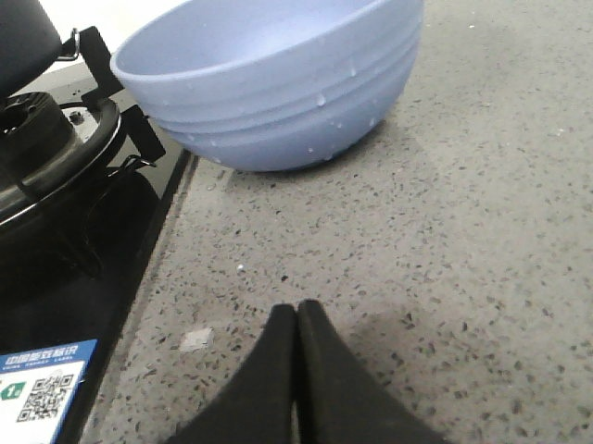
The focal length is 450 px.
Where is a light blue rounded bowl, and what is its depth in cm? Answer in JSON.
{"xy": [279, 83], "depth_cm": 16.0}
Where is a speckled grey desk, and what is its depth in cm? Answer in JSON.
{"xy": [445, 278], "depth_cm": 15.3}
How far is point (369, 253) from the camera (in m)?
0.172
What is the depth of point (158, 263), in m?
0.206
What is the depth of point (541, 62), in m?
0.244
